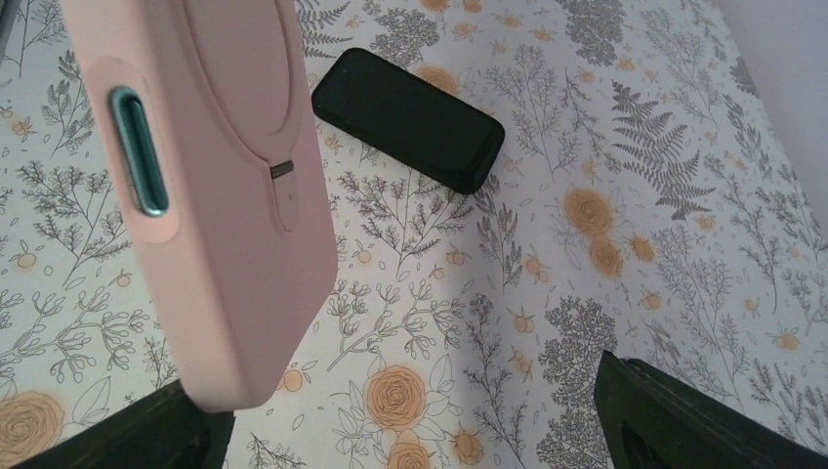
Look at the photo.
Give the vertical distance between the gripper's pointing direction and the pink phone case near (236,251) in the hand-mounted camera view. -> 3.6 cm up
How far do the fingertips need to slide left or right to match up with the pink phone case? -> 3.5 cm left
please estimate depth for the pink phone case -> 7.8 cm
